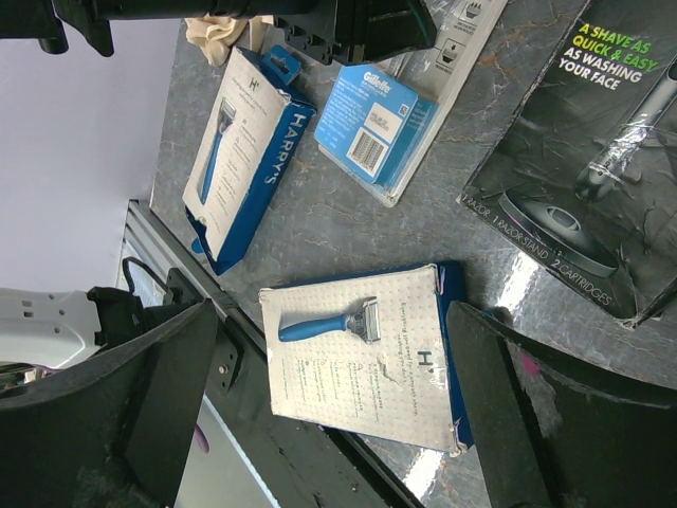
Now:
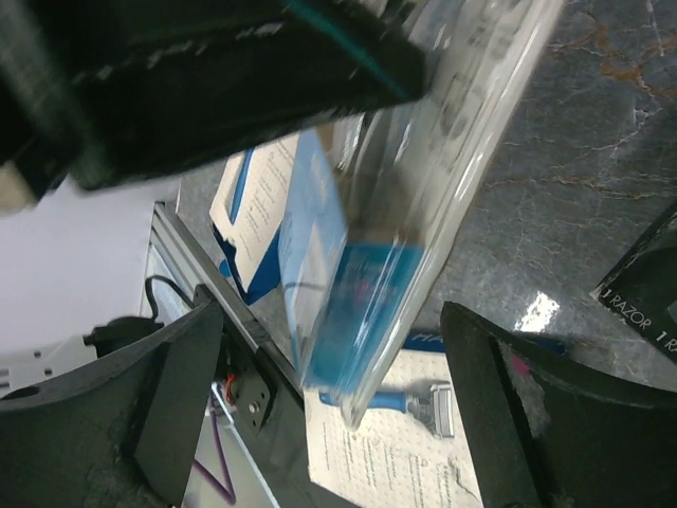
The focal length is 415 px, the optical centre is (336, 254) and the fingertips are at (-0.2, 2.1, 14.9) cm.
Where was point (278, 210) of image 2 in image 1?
[243, 185]
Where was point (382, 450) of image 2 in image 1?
[328, 367]
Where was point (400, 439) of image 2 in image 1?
[342, 353]
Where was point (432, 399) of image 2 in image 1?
[364, 313]
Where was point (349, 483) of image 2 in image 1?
[304, 405]
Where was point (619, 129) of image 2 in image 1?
[486, 99]
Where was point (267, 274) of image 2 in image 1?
[234, 245]
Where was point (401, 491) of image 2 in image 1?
[344, 397]
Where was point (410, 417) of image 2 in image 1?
[349, 332]
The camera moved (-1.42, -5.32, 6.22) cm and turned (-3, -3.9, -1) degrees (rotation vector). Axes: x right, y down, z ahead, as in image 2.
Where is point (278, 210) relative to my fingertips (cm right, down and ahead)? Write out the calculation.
Same point in image 1: (243, 185)
Lens distortion: small
Without the rotation = (243, 185) rotated by (3, 3.9, 1) degrees = (273, 162)
Parallax in y = 162 - 210 = -48 px
Pixels from centre = 162 - 254 = -92 px
Depth = (focal length · move down - pixels from centre · move ahead) / parallax = (415 · (-5.32) - (-92) · 6.22) / (-48) = (-2207.8 - (-572.24)) / (-48) = -1635.56 / (-48) = 34.1 cm
Right of the camera = (x - centre x) · depth / focal length = (278 - 336) · 34.1 / 415 = -4.8 cm
Down from the camera = (y - centre y) · depth / focal length = (210 - 254) · 34.1 / 415 = -3.6 cm
Offset = (right, down, depth) - fingertips = (-4.8, -3.6, 34.1) - (-0.2, 2.1, 14.9) = (-4.6, -5.7, 19.2) cm
Between the fingers? no
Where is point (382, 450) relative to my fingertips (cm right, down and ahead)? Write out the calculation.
Same point in image 1: (328, 367)
Lens distortion: small
Without the rotation = (328, 367) rotated by (3, 3.9, 1) degrees = (354, 344)
Parallax in y = 344 - 450 = -106 px
Pixels from centre = 344 - 254 = 90 px
Depth = (focal length · move down - pixels from centre · move ahead) / parallax = (415 · (-5.32) - 90 · 6.22) / (-106) = (-2207.8 - 559.8) / (-106) = -2767.6 / (-106) = 26.1 cm
Right of the camera = (x - centre x) · depth / focal length = (382 - 336) · 26.1 / 415 = 2.9 cm
Down from the camera = (y - centre y) · depth / focal length = (450 - 254) · 26.1 / 415 = 12.3 cm
Offset = (right, down, depth) - fingertips = (2.9, 12.3, 26.1) - (-0.2, 2.1, 14.9) = (3.1, 10.2, 11.2) cm
Between the fingers? no
